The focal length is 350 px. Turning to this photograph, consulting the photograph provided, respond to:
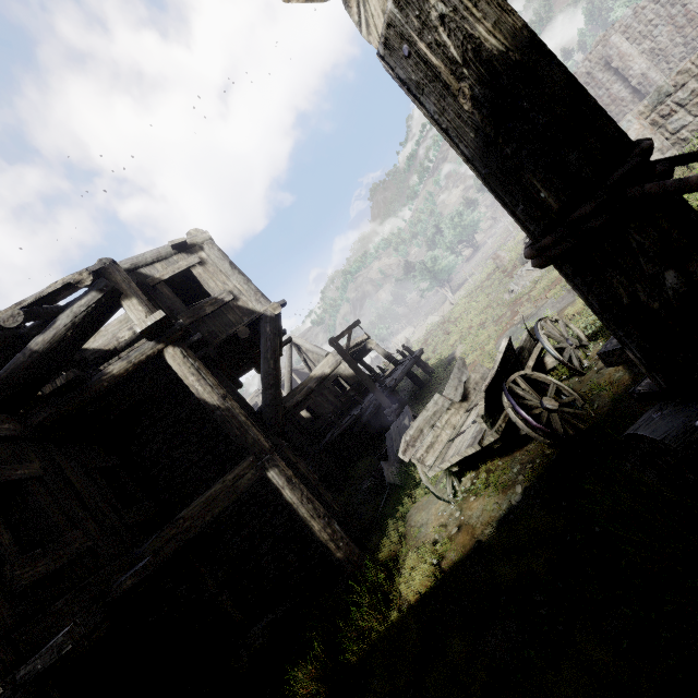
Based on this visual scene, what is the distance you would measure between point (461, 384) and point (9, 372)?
755 cm

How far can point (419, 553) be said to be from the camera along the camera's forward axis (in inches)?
204

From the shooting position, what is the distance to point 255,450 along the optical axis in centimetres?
586

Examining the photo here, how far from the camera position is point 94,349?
10.1 m

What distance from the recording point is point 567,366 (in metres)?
5.13

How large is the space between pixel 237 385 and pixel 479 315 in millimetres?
15806

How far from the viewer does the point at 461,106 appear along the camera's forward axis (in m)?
1.26

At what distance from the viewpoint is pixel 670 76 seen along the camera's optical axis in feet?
33.4

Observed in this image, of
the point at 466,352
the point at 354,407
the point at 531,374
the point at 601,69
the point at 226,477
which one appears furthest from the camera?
the point at 601,69

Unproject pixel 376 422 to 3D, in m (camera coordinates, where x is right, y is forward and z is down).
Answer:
(1.53, 19.20, 4.05)

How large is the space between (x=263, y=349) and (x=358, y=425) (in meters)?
8.95

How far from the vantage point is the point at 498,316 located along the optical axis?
58.7 feet

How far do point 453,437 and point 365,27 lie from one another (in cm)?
520

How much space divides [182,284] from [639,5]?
3461 cm

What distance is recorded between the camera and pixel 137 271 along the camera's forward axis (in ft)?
28.4

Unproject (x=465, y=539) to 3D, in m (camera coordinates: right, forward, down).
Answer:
(1.56, 4.70, 2.56)

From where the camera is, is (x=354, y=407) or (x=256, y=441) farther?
(x=354, y=407)

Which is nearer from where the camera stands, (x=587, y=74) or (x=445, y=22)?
(x=445, y=22)

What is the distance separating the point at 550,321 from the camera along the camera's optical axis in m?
5.82

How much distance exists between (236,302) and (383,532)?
6299 mm

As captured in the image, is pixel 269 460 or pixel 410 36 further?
pixel 269 460

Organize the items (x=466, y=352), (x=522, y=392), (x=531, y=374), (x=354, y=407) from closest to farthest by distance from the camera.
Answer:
(x=522, y=392)
(x=531, y=374)
(x=466, y=352)
(x=354, y=407)

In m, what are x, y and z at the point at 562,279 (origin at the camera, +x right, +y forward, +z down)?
(7.89, 12.91, -2.56)
